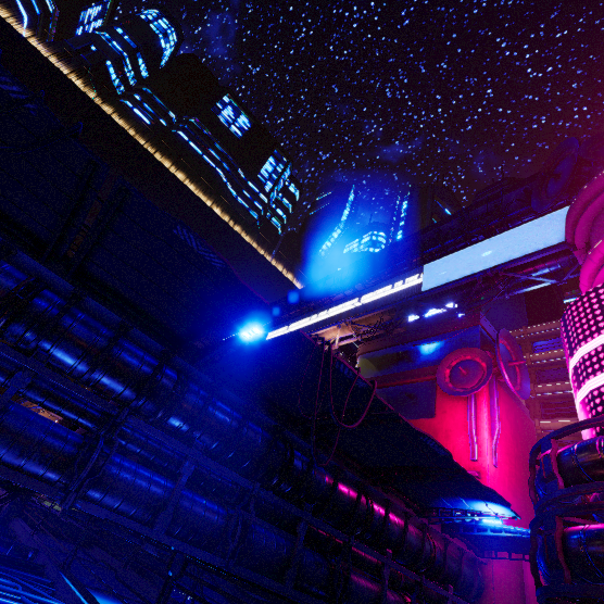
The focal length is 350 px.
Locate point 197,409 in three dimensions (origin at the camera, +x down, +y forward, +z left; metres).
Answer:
(3.46, 10.98, 3.40)

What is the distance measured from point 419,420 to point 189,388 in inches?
872

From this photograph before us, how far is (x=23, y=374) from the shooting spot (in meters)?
8.03

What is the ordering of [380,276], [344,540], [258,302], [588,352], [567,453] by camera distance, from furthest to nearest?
[380,276] → [588,352] → [344,540] → [567,453] → [258,302]

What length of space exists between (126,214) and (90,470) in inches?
256

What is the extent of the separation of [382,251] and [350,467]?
1209 inches

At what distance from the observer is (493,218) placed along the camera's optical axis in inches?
1359

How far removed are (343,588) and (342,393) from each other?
796 centimetres

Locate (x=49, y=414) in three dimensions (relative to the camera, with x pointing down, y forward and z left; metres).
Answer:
(19.58, 57.79, 43.92)

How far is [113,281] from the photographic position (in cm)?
944

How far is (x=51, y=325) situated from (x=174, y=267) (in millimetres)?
3785

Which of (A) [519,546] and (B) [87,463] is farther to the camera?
(A) [519,546]

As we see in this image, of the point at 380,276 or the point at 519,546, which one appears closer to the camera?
the point at 519,546

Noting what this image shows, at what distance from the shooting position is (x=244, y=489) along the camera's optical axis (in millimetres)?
12186

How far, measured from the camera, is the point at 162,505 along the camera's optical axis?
949 cm

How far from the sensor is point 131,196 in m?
6.86

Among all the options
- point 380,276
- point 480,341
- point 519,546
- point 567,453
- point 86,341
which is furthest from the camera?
point 380,276

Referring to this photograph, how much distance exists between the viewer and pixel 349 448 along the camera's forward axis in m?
13.7

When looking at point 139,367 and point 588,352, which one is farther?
point 588,352

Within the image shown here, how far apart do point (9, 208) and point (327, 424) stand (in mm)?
11498

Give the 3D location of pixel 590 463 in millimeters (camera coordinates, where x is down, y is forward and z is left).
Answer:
(5045, 11298, -8951)

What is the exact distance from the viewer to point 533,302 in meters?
64.6

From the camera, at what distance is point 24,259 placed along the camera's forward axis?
29.3 ft
